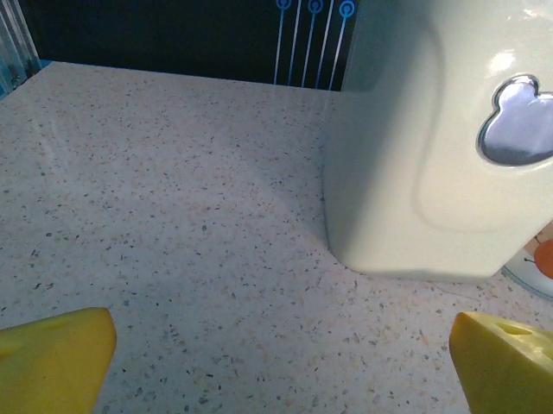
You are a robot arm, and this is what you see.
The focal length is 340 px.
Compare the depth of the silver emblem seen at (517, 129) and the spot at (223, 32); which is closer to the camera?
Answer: silver emblem seen at (517, 129)
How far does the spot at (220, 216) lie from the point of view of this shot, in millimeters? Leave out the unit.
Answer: 244
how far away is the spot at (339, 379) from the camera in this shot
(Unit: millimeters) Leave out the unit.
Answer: 170
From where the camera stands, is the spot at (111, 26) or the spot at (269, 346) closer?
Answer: spot at (269, 346)
